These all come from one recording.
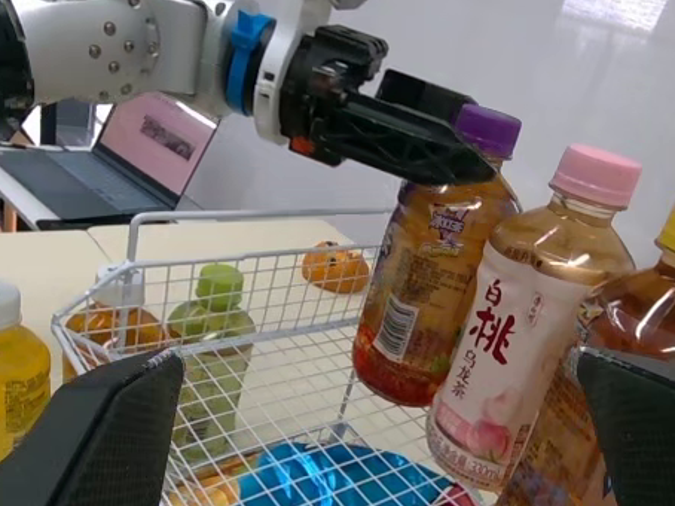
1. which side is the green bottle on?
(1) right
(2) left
2
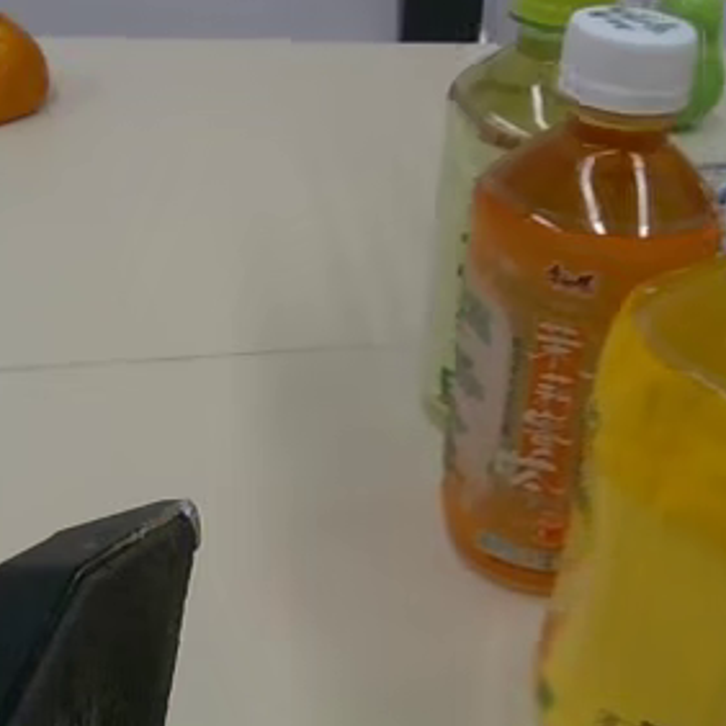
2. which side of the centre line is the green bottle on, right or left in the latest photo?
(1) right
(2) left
1
